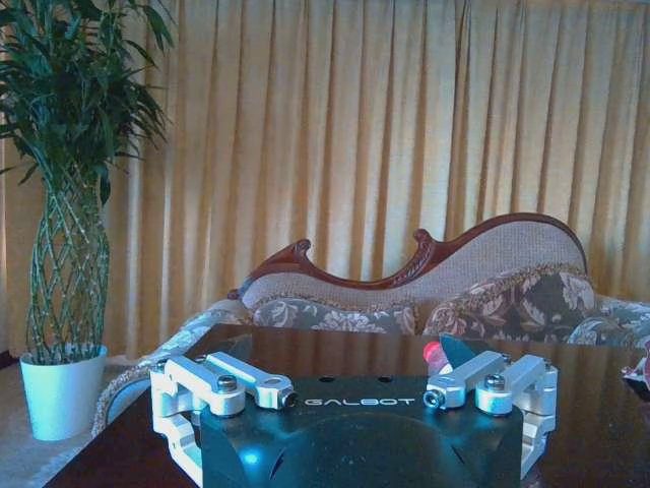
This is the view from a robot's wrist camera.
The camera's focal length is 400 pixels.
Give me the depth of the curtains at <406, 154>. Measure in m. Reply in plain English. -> It's 2.38 metres away.
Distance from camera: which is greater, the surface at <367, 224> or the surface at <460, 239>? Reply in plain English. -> The surface at <367, 224>.
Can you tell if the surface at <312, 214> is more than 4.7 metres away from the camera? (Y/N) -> N
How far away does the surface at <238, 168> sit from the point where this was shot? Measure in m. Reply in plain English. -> I'd estimate 2.37 metres.
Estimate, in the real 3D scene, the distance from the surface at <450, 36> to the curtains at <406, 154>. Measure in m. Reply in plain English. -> About 0.72 metres, straight-line.
